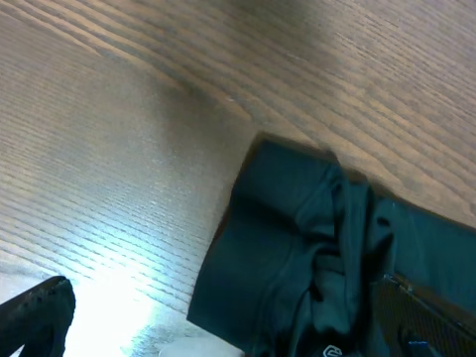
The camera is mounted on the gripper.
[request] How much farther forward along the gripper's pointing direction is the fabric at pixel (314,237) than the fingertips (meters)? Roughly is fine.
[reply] 0.16 meters
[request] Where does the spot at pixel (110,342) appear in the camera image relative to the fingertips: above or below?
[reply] below
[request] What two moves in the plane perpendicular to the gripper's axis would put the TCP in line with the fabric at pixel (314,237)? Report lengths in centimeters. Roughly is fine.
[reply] 8 centimeters right; 10 centimeters down
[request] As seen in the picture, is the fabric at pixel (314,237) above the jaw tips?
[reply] yes
